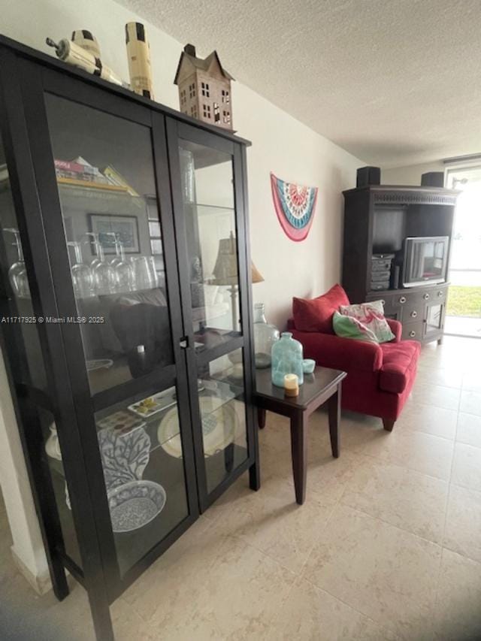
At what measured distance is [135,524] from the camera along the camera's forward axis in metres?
1.27

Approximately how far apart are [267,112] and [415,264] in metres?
2.59

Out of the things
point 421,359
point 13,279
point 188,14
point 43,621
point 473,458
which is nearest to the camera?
point 13,279

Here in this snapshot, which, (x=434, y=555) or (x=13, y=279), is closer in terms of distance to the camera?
(x=13, y=279)

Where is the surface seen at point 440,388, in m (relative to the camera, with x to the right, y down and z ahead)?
(1.85, 0.63, 2.89)

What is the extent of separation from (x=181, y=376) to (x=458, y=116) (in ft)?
10.9

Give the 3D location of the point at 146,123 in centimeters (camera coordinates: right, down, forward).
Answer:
(-30, -63, 100)

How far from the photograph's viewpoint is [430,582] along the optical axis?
1.25 meters

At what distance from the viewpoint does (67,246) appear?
832 millimetres

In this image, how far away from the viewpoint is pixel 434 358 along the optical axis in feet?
12.0

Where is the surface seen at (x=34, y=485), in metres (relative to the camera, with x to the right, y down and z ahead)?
(-0.74, 0.59, 1.12)

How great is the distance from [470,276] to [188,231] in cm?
506

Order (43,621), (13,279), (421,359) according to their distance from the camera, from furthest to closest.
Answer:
(421,359) > (43,621) > (13,279)

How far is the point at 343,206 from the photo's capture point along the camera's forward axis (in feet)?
12.1

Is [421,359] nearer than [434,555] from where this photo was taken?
No

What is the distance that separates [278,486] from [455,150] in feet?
14.4

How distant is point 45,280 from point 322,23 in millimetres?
1770

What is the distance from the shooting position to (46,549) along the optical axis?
118cm

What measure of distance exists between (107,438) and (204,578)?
0.76m

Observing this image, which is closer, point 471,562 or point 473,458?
point 471,562

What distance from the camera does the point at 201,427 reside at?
1.36 m

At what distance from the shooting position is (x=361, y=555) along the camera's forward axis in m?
1.37

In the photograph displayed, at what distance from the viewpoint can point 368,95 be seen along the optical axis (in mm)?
2275
